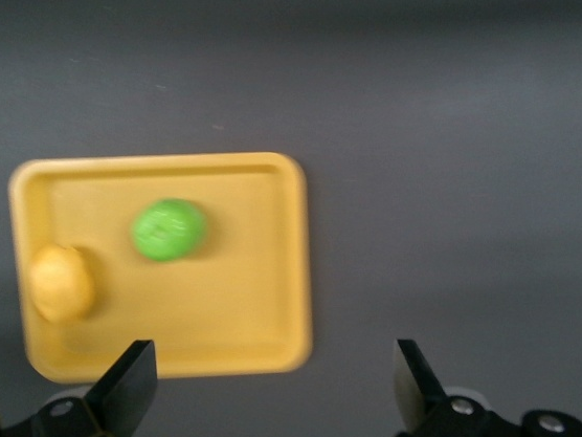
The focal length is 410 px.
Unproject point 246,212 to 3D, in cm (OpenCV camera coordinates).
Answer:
(-5.5, -0.8, 50.1)

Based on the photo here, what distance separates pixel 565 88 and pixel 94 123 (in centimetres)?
58.3

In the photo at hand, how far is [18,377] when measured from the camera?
1.694 ft

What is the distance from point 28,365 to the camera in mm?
515

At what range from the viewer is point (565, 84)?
49.9 cm

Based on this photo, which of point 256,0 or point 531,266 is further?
point 531,266

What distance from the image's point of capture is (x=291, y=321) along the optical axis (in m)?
0.495

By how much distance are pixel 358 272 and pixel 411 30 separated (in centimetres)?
30.5

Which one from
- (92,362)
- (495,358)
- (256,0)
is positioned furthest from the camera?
(495,358)

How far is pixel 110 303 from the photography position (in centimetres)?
50.7

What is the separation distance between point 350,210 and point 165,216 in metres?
0.221

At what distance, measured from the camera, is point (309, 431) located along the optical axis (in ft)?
1.782

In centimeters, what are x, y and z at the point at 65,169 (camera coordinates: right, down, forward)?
(-25.7, -5.6, 45.9)

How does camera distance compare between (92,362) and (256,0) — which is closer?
(256,0)

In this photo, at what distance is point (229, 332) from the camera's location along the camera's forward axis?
518mm

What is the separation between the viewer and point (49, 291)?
0.455 m

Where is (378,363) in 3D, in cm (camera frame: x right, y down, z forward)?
(11.5, 19.0, 53.5)

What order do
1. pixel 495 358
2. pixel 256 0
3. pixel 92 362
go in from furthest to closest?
pixel 495 358 > pixel 92 362 > pixel 256 0

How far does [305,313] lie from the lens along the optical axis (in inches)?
19.63

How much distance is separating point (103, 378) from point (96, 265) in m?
0.420

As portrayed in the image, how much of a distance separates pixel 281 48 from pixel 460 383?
49.1cm

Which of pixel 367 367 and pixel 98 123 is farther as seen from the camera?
pixel 367 367

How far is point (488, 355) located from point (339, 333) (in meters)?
0.205
